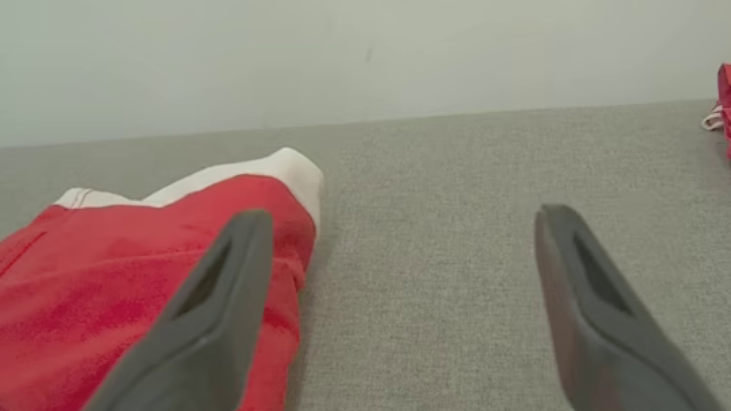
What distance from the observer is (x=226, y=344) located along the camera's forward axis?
8.9 cm

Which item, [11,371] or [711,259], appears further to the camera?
[711,259]

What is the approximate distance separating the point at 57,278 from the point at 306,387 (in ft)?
0.358

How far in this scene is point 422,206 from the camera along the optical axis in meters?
0.382

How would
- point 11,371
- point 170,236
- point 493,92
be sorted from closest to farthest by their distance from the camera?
point 11,371 → point 170,236 → point 493,92

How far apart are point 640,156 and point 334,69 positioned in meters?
0.350

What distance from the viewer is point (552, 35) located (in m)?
0.611

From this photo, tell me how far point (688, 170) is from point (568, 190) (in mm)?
77

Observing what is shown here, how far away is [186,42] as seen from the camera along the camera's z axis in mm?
677

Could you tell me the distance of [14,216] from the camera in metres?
0.443

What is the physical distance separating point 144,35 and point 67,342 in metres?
0.489

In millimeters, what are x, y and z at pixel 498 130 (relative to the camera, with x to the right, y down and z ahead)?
(96, -54, 466)

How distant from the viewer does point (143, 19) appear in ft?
2.203

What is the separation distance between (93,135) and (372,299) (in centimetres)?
53.8

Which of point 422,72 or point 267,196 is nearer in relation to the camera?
point 267,196

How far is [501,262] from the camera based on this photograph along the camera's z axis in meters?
0.327

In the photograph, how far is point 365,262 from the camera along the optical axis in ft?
1.127

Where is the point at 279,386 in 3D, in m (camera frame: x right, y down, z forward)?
(-0.033, 0.070, 0.260)

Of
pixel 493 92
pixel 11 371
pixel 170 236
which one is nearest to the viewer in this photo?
pixel 11 371

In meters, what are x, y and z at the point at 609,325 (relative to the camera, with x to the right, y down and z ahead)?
(0.033, 0.016, 0.085)

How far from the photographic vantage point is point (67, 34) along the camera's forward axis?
0.693 metres

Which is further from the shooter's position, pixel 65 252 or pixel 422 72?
pixel 422 72

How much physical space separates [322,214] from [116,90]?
42.2 centimetres
